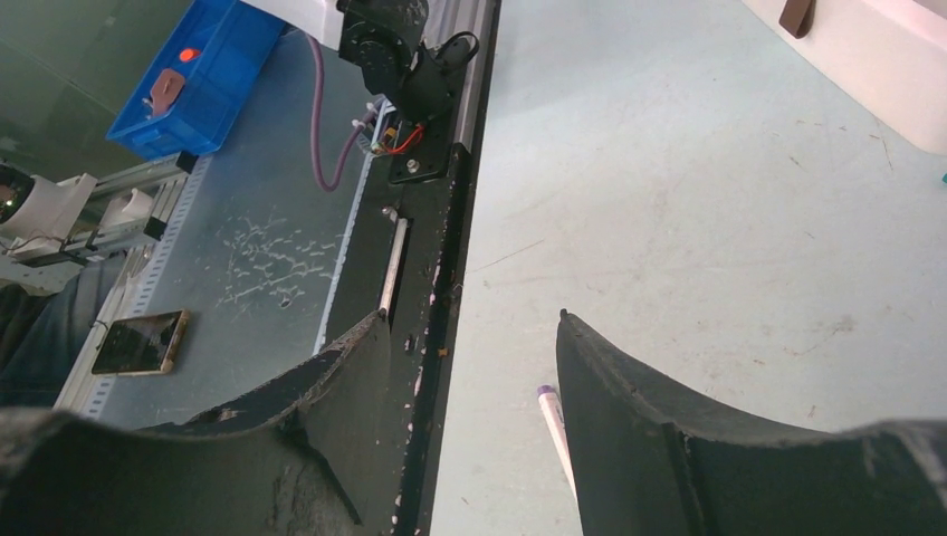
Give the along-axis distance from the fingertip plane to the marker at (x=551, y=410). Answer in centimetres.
~5.1 cm
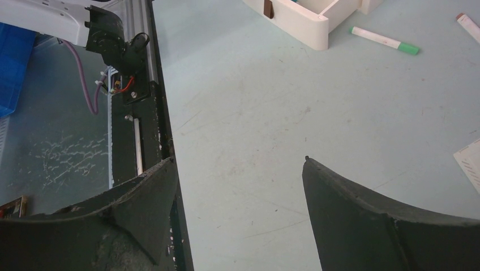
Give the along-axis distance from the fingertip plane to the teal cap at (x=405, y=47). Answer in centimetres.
~29.5 cm
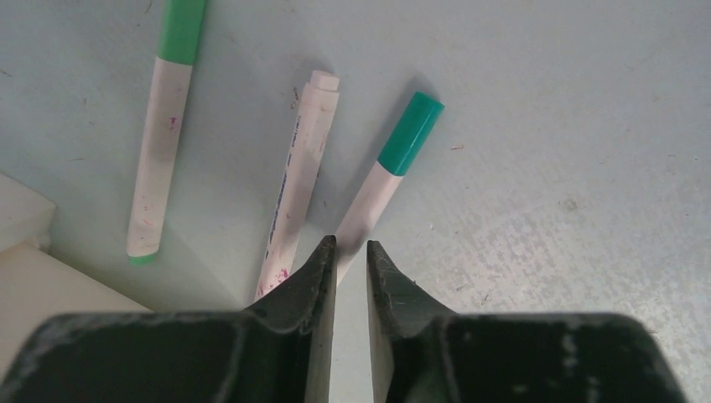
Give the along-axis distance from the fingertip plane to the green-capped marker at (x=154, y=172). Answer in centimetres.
~2.1 cm
